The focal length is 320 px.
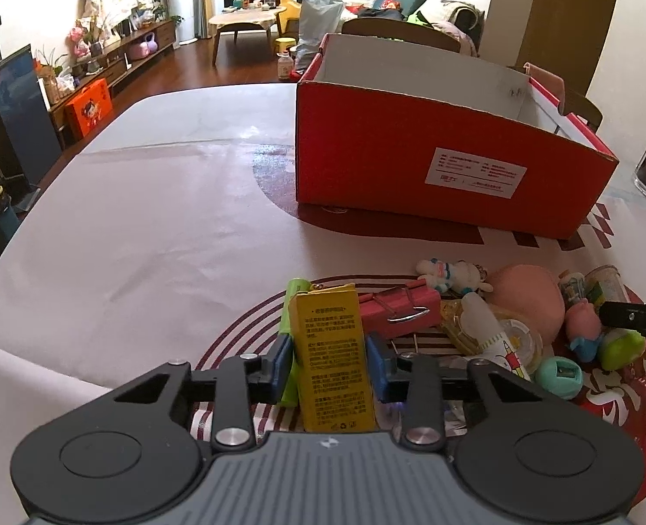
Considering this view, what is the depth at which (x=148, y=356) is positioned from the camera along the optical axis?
0.178 m

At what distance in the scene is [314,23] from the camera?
72.47 inches

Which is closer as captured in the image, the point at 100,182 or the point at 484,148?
the point at 484,148

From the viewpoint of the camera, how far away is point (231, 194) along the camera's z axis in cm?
27.9

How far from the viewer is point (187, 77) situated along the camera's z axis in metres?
2.474

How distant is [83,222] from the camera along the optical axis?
0.821 ft

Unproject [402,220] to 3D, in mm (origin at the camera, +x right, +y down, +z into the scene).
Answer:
(67, -36, 268)

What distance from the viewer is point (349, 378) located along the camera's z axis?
13.8cm

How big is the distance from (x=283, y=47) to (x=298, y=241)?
3.209m

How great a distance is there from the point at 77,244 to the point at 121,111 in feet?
8.435

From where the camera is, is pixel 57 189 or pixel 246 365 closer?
pixel 246 365

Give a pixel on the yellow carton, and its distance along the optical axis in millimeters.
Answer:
[332, 360], 139 millimeters

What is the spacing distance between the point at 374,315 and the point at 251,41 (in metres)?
4.227

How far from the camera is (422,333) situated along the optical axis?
0.653 feet

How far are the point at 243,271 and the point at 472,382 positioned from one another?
17.6 cm

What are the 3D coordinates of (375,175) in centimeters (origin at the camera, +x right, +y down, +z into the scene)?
(4.0, -6.6, 23.8)

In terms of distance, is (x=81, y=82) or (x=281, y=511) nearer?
(x=281, y=511)

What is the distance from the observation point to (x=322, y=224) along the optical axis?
25.9 cm
